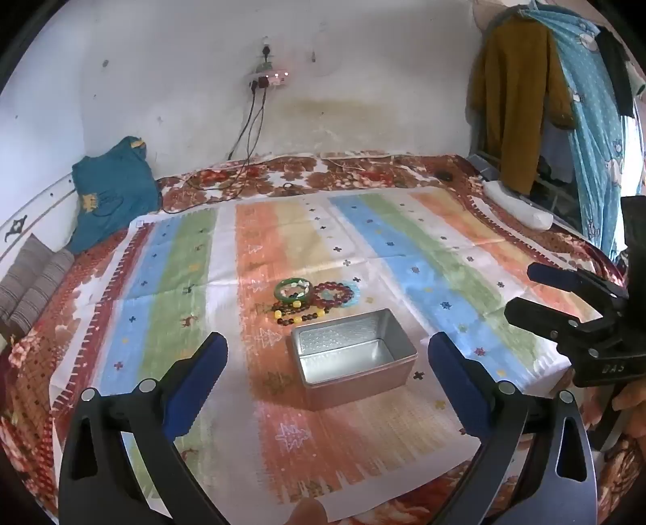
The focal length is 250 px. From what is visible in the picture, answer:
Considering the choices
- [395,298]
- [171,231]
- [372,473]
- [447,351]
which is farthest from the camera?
[171,231]

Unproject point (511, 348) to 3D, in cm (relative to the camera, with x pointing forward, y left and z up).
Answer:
(34.2, -33.6, -14.9)

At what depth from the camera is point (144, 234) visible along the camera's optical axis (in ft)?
2.062

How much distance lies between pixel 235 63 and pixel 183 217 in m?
0.712

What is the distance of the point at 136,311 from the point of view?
1.254 feet

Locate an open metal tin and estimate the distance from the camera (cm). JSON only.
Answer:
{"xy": [352, 355], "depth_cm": 35.0}

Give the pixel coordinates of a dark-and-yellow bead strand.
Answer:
(296, 315)

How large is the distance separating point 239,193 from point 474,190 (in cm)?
106.5

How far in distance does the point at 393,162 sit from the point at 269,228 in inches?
30.63

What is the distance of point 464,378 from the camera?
74 mm

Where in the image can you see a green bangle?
[293, 290]

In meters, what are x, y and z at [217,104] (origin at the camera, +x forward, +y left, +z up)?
(0.835, 0.481, 0.705)

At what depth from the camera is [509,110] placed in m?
0.762

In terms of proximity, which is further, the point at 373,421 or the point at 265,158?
the point at 265,158

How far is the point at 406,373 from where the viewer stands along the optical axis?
29.0 cm

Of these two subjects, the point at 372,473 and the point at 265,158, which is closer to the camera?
the point at 372,473

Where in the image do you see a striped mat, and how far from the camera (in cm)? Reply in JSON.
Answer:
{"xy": [282, 250], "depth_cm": 57.1}

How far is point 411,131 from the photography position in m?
1.118

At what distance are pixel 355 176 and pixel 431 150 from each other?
1.905ft

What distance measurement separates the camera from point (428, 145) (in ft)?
3.874

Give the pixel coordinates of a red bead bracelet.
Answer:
(334, 294)

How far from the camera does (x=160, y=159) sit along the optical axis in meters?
0.892
